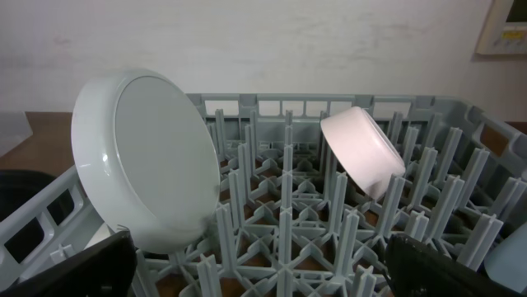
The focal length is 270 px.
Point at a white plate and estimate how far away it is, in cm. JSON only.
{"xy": [145, 153], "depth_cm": 21.9}
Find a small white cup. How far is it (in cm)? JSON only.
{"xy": [365, 152], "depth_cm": 29.1}
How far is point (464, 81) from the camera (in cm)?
54.6
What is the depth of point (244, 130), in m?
0.44
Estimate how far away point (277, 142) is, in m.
0.47
